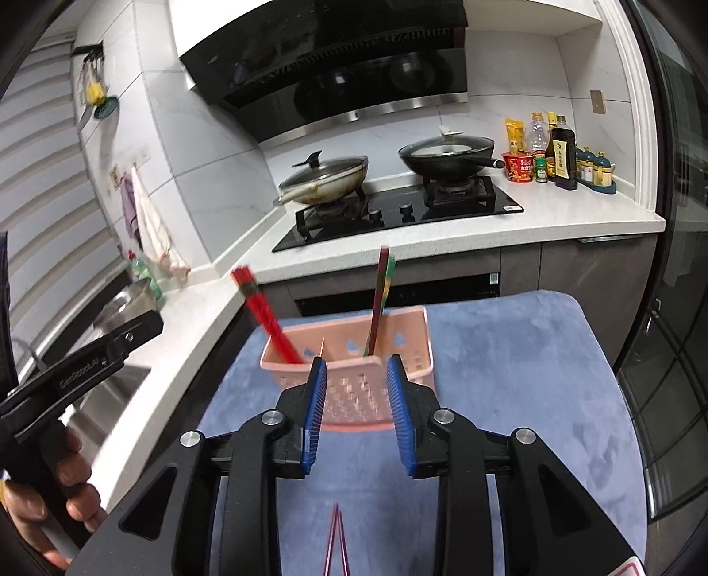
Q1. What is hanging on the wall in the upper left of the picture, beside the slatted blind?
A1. Some kitchen utensils are hanging from a black rack there.

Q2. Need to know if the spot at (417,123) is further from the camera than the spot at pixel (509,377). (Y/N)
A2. Y.

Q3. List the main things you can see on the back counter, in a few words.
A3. gas stove, two lidded pans, bottles, red tub

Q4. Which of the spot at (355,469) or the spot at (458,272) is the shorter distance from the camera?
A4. The spot at (355,469).

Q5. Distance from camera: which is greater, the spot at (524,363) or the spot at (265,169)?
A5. The spot at (265,169).

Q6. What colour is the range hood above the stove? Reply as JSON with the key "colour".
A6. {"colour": "black"}

